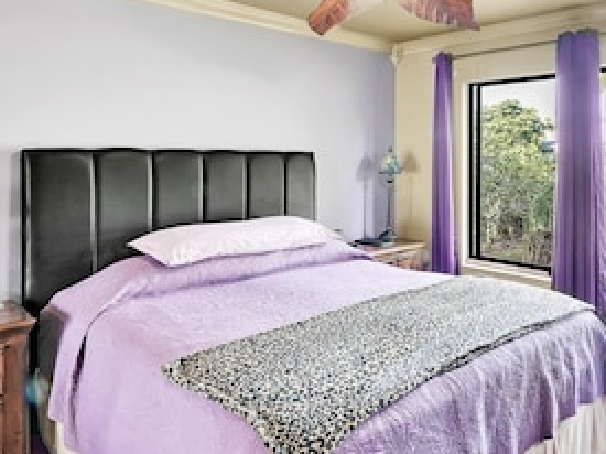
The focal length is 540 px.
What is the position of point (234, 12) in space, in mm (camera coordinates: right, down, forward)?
(-452, -1440, 3454)

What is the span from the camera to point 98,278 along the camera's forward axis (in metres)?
2.63

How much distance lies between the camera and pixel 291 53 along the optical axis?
3855 mm

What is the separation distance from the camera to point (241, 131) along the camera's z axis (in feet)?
11.9

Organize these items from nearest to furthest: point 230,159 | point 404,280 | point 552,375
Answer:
point 552,375, point 404,280, point 230,159

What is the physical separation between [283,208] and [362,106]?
127cm

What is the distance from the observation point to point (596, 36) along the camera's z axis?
11.0 feet

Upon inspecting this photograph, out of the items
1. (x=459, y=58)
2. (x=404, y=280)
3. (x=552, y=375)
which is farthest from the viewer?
(x=459, y=58)

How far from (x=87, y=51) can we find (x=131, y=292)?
138 cm

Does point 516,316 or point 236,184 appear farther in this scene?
point 236,184

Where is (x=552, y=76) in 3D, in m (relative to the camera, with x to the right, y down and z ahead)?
(1.78, -1.10, 3.76)

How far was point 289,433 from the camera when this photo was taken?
1.40 m

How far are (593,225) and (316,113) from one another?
2044mm

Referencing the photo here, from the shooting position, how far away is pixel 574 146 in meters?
3.50

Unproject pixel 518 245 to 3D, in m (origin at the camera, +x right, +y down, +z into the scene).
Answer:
(1.67, 0.11, 4.24)

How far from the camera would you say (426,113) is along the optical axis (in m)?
4.46

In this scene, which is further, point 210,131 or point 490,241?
point 490,241

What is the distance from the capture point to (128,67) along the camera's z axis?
3065mm

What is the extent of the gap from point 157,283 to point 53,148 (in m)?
0.95

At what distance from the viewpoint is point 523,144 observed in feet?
13.6

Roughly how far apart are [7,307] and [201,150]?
138 cm

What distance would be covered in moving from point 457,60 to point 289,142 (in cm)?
152

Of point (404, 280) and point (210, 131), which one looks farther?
point (210, 131)
